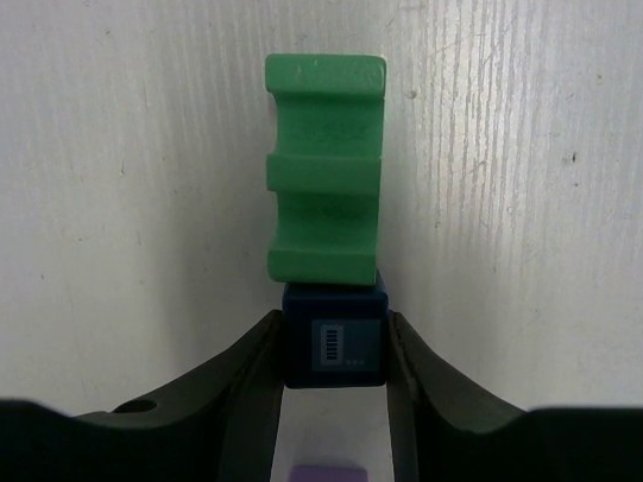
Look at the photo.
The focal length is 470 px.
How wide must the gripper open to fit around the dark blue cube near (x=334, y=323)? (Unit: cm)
Approximately 3 centimetres.
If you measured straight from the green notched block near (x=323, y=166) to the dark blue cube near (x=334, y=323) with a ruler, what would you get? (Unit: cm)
About 4 centimetres, straight-line.
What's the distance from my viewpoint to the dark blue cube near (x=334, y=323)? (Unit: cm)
The depth is 13 centimetres.
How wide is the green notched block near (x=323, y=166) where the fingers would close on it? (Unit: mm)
29 millimetres
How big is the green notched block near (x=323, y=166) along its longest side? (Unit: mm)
58 millimetres or so.
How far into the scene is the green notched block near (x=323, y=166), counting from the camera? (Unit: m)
Maybe 0.12 metres.
